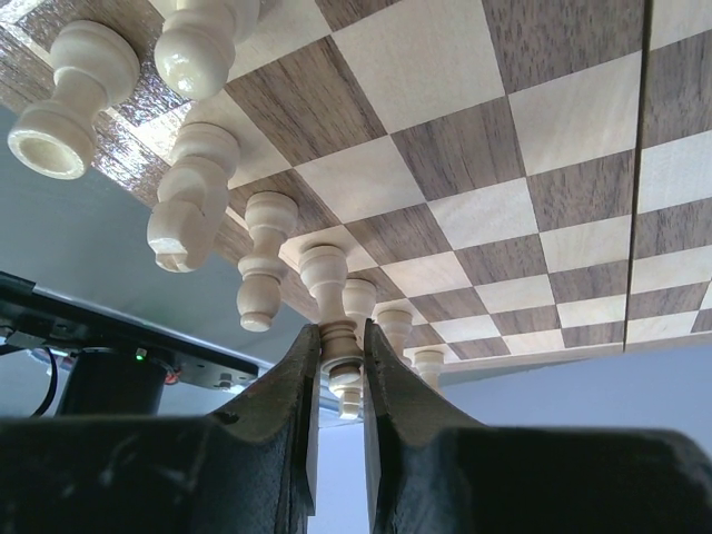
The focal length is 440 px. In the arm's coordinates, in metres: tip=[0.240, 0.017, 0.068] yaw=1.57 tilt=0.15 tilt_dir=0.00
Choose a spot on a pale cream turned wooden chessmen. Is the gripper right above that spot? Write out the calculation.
Pale cream turned wooden chessmen: at (95, 63)
Going straight down, the gripper lands at: (345, 290)
Offset right in the image ≈ -0.051 m
Offset up in the image ≈ 0.084 m
Image right, in the arm's axes = (cos(yaw), sin(yaw)) = (cos(1.57), sin(1.57)) = (0.001, 1.000)
Image up, in the arm's axes = (-sin(yaw), cos(yaw)) = (-1.000, 0.001)
Move = offset right × image right + offset up × image up = -0.051 × (0.001, 1.000) + 0.084 × (-1.000, 0.001) = (-0.084, -0.051) m
Goal = tip + move = (0.240, 0.017) + (-0.084, -0.051) = (0.156, -0.034) m
Distance to move = √((-0.084)² + (-0.051)²) = 0.098 m
Lined up (within 0.02 m)? 0.098 ≥ 0.02, so no
